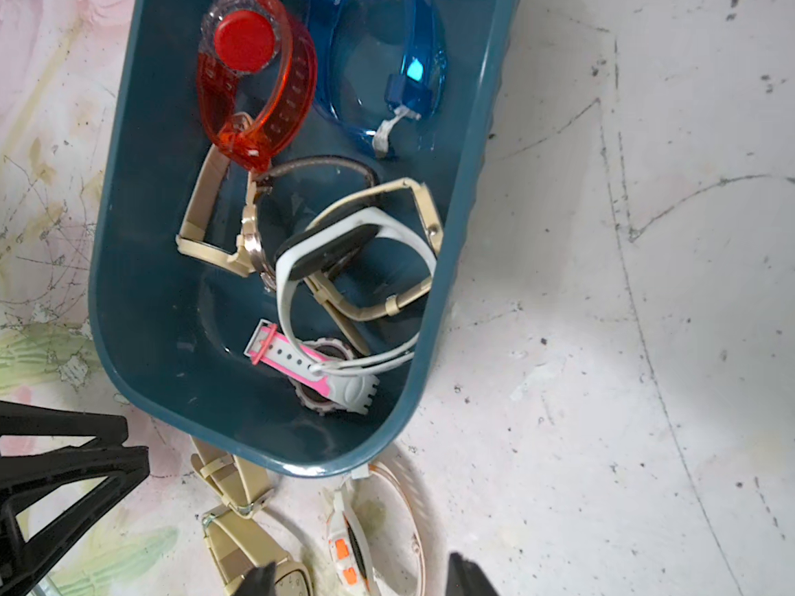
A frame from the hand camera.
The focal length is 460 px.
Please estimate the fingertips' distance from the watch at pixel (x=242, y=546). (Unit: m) 0.157 m
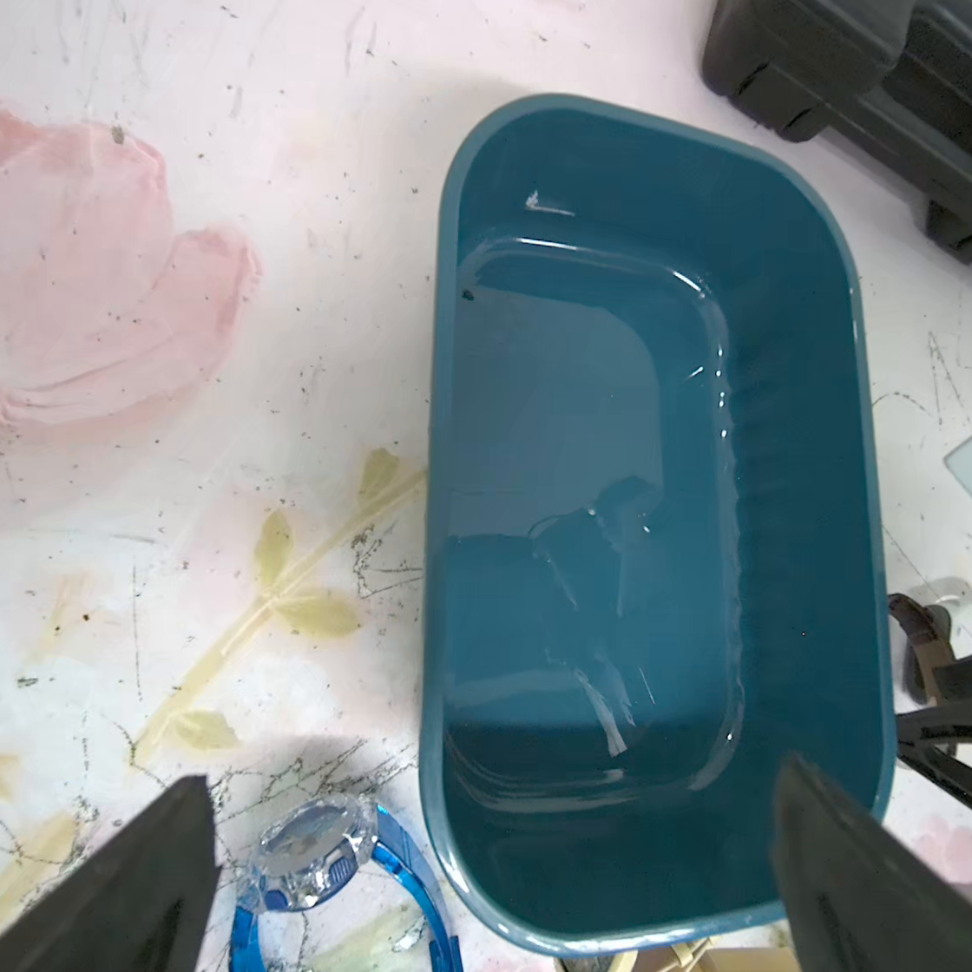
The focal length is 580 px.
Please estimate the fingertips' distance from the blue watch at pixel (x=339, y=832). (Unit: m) 0.108 m
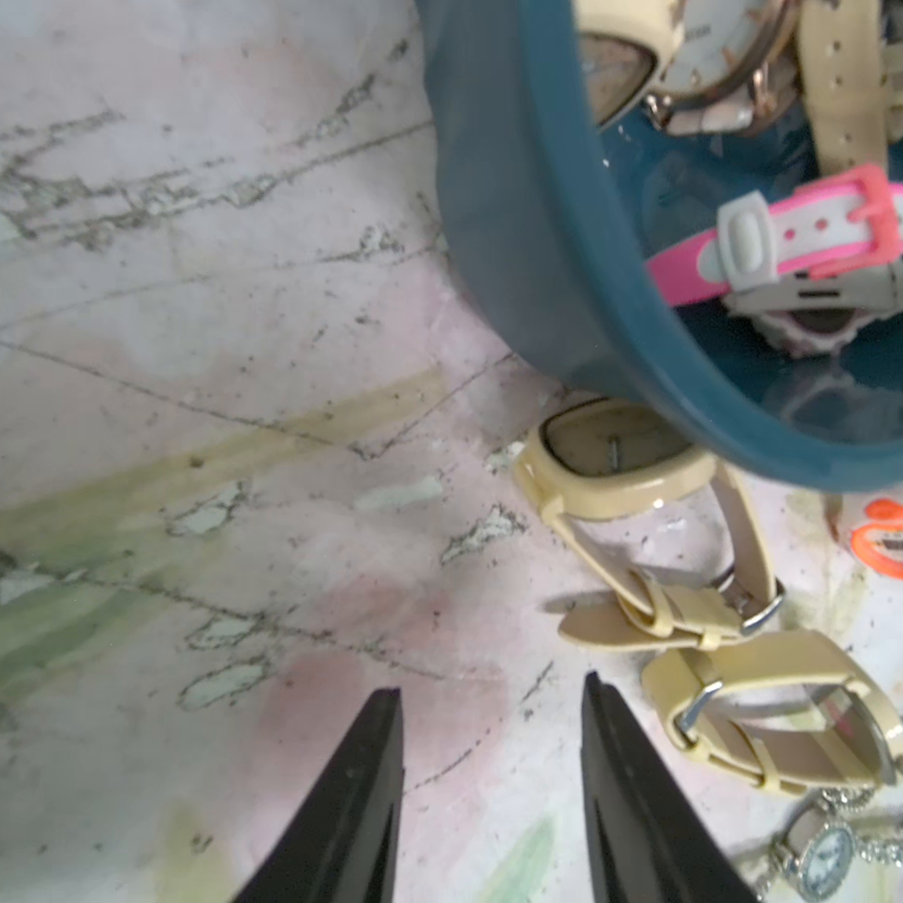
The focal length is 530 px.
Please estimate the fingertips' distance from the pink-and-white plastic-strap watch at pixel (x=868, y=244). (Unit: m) 0.108 m
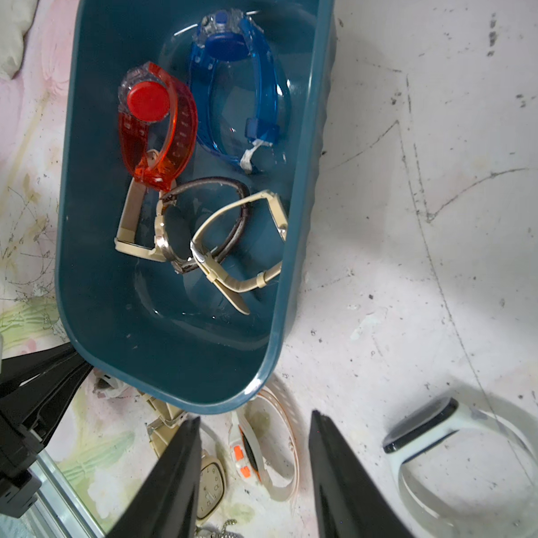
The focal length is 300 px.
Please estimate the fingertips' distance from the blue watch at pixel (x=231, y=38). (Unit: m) 0.198 m
